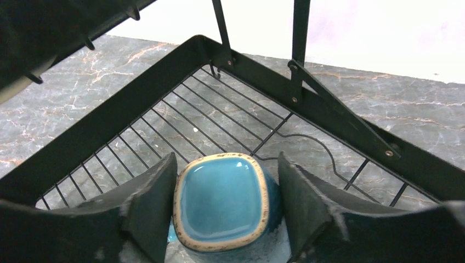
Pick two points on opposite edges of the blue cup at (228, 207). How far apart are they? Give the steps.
Real span ~ 5.4 cm
Endpoints: (173, 209), (281, 206)
Apparent span = sqrt((281 - 173)**2 + (209 - 206)**2) = 108 px
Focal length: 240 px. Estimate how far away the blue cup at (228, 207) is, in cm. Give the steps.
Distance = focal length * real span / apparent span = 240 * 5.4 / 108 = 12.0 cm
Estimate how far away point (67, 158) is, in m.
0.263
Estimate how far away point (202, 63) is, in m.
0.331
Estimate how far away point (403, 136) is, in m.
0.255
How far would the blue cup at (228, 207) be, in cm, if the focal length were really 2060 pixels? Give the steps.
Distance = focal length * real span / apparent span = 2060 * 5.4 / 108 = 103.0 cm
